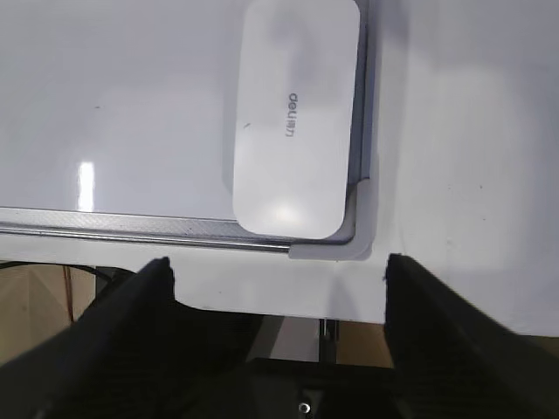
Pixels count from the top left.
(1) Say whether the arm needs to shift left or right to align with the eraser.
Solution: right
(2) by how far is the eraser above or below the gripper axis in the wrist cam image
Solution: up: 0.7 inches
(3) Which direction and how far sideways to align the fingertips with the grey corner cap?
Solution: right: 1.7 inches
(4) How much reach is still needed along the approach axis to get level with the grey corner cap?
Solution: roughly 4.3 inches
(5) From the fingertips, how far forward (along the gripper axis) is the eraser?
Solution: roughly 4.6 inches
